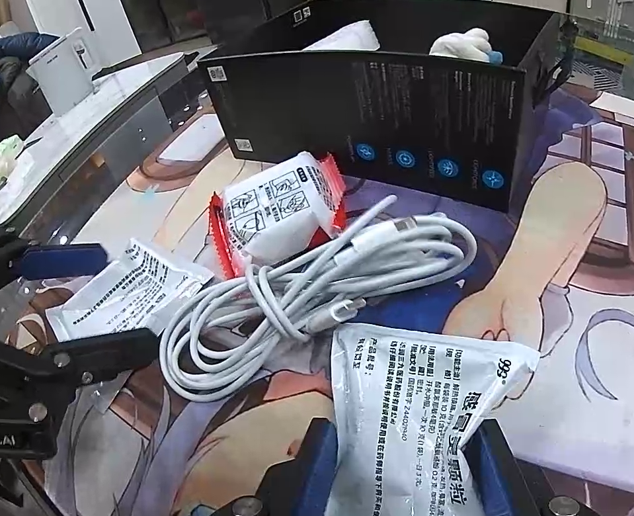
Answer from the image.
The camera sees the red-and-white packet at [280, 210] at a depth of 0.175 m.
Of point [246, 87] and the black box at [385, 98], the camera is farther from point [246, 87].
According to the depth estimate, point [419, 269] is 0.138 m from the camera.
